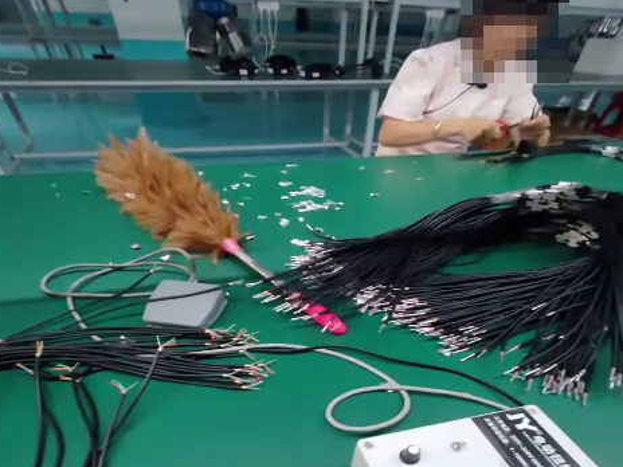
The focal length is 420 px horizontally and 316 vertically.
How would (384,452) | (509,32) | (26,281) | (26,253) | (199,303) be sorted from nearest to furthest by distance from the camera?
(384,452), (199,303), (26,281), (26,253), (509,32)

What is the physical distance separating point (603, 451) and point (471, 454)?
168 millimetres

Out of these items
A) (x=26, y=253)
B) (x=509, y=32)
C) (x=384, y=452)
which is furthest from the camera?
(x=509, y=32)

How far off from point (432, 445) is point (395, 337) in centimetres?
20.0

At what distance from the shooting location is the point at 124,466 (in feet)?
1.22

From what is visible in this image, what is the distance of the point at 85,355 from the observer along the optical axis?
400mm

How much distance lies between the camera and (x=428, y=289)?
0.54 metres

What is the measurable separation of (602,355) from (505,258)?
27.1 cm

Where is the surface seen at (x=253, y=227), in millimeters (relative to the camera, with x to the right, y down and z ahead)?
(-97, -7, 749)

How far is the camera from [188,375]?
382 millimetres

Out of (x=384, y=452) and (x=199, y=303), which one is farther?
(x=199, y=303)

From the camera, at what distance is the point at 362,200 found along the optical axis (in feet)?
2.93

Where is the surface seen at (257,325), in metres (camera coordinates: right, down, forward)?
(-0.063, 0.140, 0.472)

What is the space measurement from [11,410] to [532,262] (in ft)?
2.34

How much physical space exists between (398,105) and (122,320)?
1.07 meters

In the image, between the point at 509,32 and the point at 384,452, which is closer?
the point at 384,452

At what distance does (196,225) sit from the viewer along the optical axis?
651mm

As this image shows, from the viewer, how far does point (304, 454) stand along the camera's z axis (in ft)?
1.23

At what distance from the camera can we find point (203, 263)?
615mm

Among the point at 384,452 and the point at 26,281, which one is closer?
the point at 384,452

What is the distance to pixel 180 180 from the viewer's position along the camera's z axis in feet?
2.42

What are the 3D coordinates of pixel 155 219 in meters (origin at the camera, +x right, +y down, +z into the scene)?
(-0.248, -0.024, 0.712)

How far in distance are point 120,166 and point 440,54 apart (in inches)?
35.58
